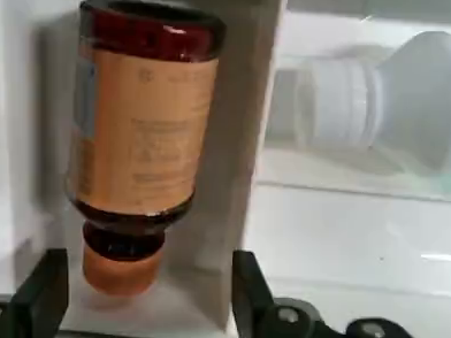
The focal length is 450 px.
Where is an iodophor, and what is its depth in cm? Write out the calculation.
Position in the image: (136, 144)
Edges: (73, 145), (201, 153)
Size in the image = √((201 - 73)² + (153 - 145)²) = 128 px
Physical size ≈ 3.9 cm
Depth = focal length × physical size / size in the image = 450 × 3.9 / 128 = 13.7 cm
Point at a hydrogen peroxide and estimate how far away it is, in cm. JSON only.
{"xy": [414, 122], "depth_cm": 12.6}
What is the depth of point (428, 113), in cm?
12.3
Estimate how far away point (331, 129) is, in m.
0.129
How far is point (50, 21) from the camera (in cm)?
15.7
